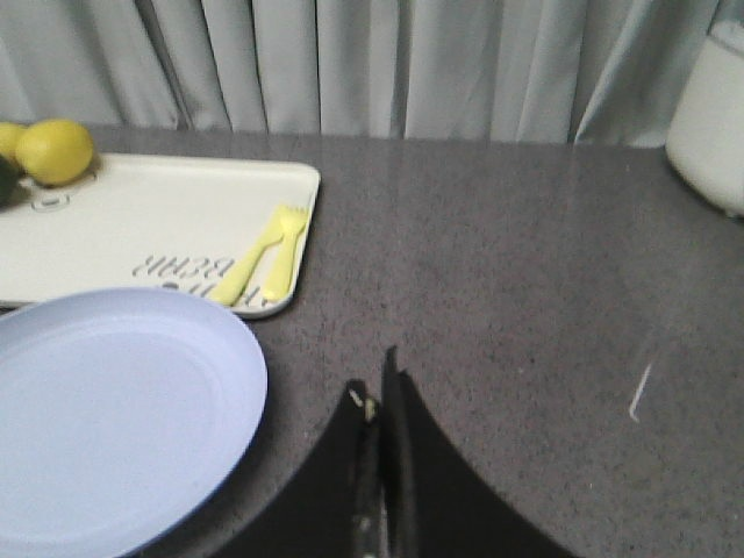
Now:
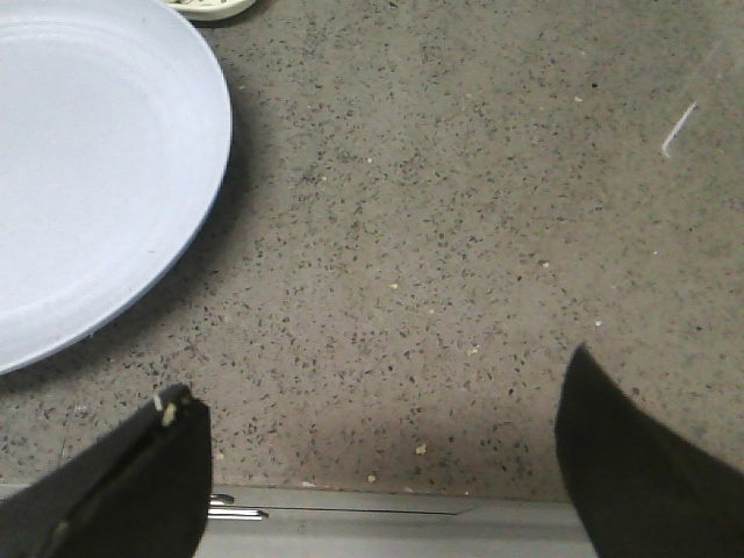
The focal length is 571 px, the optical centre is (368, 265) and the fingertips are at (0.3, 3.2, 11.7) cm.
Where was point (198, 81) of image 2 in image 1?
[242, 359]
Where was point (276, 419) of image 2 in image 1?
out of view
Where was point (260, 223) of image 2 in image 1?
[281, 463]
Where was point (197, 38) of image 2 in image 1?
[244, 329]
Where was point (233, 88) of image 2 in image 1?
[266, 363]
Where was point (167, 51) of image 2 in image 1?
[222, 338]
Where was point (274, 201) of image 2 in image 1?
[291, 444]
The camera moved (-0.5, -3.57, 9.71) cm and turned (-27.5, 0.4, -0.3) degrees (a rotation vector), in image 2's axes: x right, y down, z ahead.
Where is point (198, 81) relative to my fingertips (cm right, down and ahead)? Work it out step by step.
Same point in image 1: (242, 359)
Lens distortion: small
Without the rotation = (242, 359) rotated by (27.5, -0.4, 0.3) degrees = (233, 77)
Disparity in x = 233 − 198 = 35 px
Pixels from centre = 233 − 368 = -135 px
Depth = (focal length × move right − pixels from centre × move ahead) / disparity = (571 × (-0.5) − (-135) × 9.71) / 35 = (-285.5 − (-1310.85)) / 35 = 1025.35 / 35 = 29.3 cm
Right of the camera = (x − centre x) × depth / focal length = (198 − 368) × 29.3 / 571 = -8.7 cm
Down from the camera = (y − centre y) × depth / focal length = (81 − 265) × 29.3 / 571 = -9.4 cm
Offset = (right, down, depth) − fingertips = (-8.7, -9.4, 29.3) − (0.3, 3.2, 11.7) = (-9.0, -12.6, 17.6) cm
Between the fingers? no
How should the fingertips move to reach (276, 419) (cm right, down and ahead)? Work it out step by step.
Same point in image 1: out of view, so can't triangulate
Estimated depth ≈ 23.4 cm
Right of the camera = (x − centre x) × depth / focal length = (276 − 368) × 23.4 / 571 = -3.8 cm
Down from the camera = (y − centre y) × depth / focal length = (419 − 265) × 23.4 / 571 = 6.3 cm
Offset = (right, down, depth) − fingertips = (-3.8, 6.3, 23.4) − (0.3, 3.2, 11.7) = (-4.1, 3.1, 11.7) cm
Between the fingers? no
